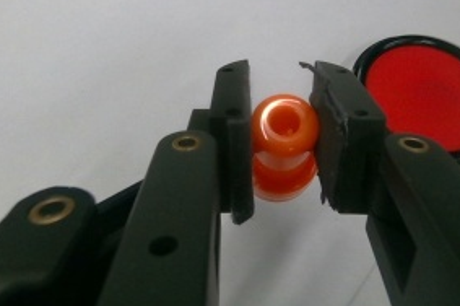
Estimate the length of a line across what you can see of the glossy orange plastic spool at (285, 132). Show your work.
Physical size: about 3.3 cm
Edges: (285, 95), (285, 199)
Apparent size = 199 - 95 = 104 px
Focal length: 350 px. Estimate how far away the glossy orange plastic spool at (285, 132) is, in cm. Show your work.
Distance = focal length * physical size / apparent size = 350 * 3.3 / 104 = 11.1 cm
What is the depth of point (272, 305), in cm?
12.6
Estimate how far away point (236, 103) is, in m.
0.089
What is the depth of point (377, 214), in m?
0.083
